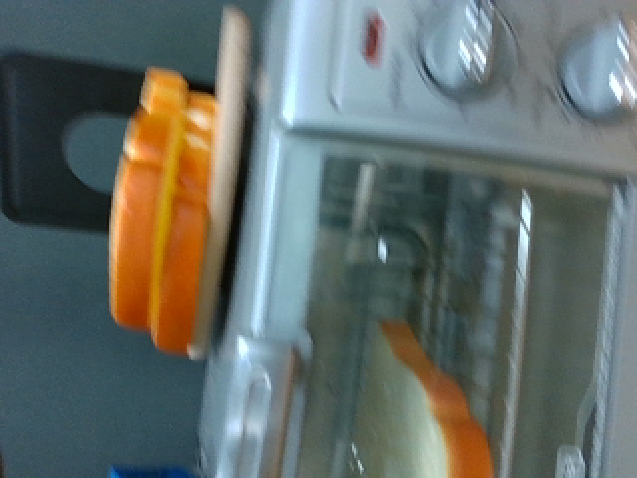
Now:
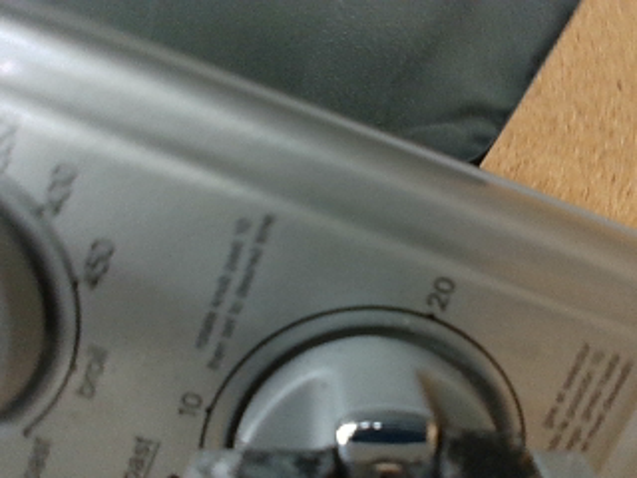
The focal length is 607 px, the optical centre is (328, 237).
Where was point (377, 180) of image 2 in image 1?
out of view
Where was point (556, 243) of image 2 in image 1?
out of view
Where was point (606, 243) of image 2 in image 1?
out of view
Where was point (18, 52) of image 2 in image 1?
out of view
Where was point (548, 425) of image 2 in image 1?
out of view
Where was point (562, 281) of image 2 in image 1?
out of view
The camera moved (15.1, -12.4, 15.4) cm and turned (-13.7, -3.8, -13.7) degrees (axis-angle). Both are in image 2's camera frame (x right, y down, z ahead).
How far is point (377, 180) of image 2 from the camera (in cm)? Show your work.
Match in image 1: out of view, so can't triangulate
Estimated depth ≈ 7.3 cm
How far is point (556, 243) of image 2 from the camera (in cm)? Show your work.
Match in image 1: out of view, so can't triangulate
Estimated depth ≈ 7.7 cm
